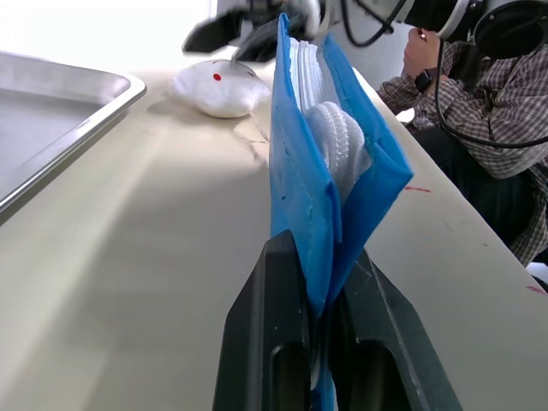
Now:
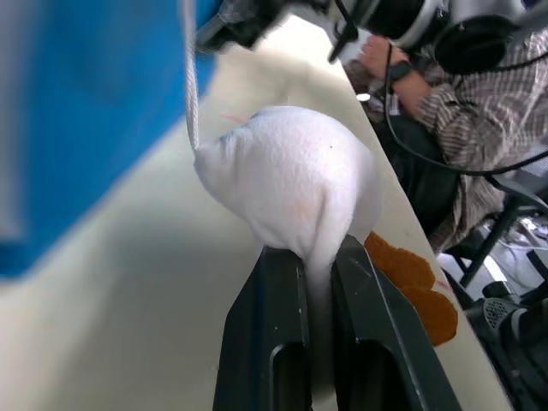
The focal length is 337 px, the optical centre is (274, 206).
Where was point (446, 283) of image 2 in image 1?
[540, 288]
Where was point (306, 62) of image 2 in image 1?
hidden
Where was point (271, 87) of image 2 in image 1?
hidden
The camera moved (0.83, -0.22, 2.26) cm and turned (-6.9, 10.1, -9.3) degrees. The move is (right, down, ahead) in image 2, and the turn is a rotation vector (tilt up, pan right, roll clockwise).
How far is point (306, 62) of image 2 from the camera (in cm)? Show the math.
In image 1: hidden, so can't triangulate
Estimated depth: about 41.1 cm
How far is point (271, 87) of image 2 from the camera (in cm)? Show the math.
In image 1: hidden, so can't triangulate
Estimated depth: about 29.5 cm
